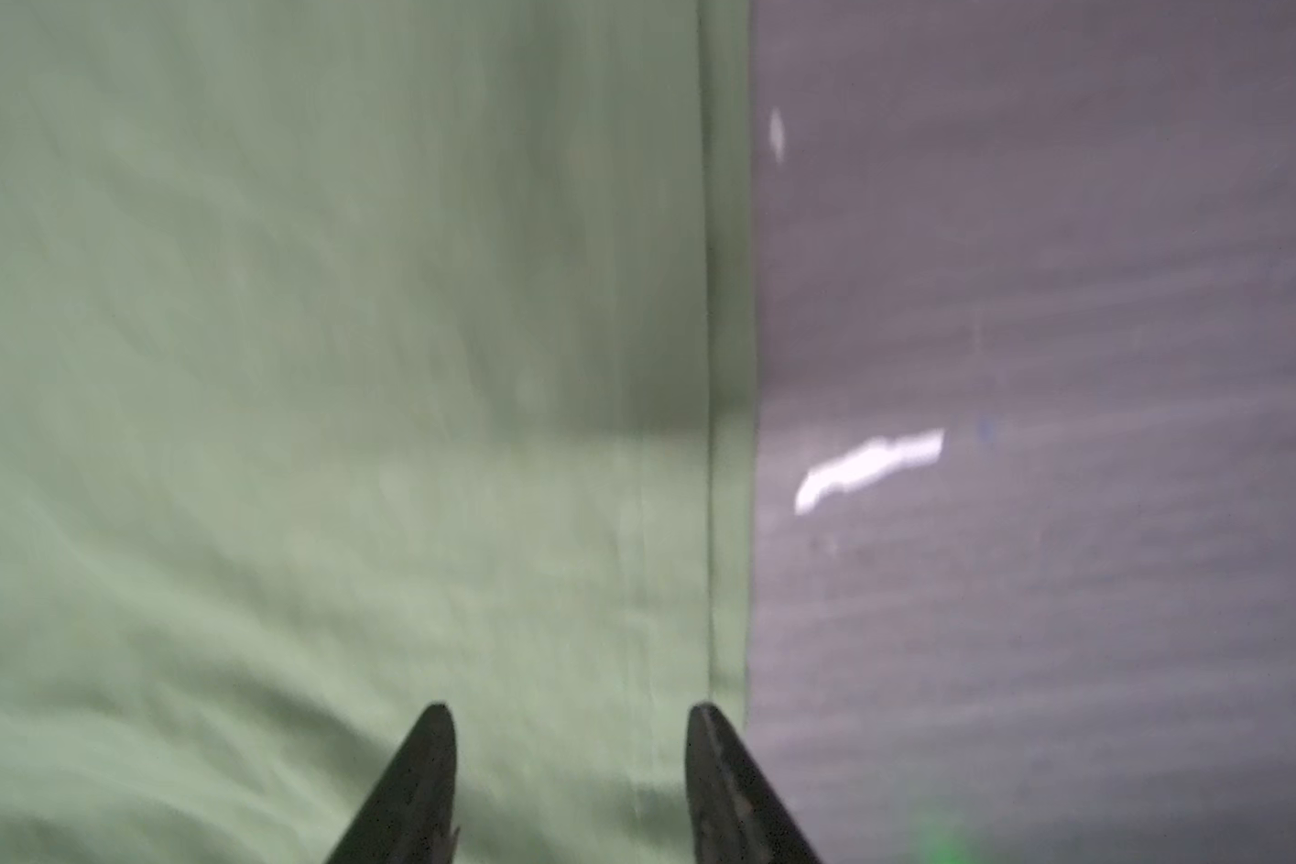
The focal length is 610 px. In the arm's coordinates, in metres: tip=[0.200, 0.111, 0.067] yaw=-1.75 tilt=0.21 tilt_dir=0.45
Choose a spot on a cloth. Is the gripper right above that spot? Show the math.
Cloth: pixel (244, 298)
Going straight down, the gripper lands at: (606, 534)
Error right in the picture ≈ -0.078 m
Error up in the picture ≈ 0.052 m
Picture right, in the arm's axes = (cos(yaw), sin(yaw)) = (cos(-1.75), sin(-1.75)) = (-0.178, -0.984)
Picture up, in the arm's axes = (-sin(yaw), cos(yaw)) = (0.984, -0.178)
Move = error right × picture right + error up × picture up = -0.078 × (-0.178, -0.984) + 0.052 × (0.984, -0.178) = (0.065, 0.067) m
New position = tip + move = (0.200, 0.111) + (0.065, 0.067) = (0.265, 0.178) m
Length of the move = √(0.065² + 0.067²) = 0.093 m
Lined up (within 0.02 m)? 0.093 ≥ 0.02, so no
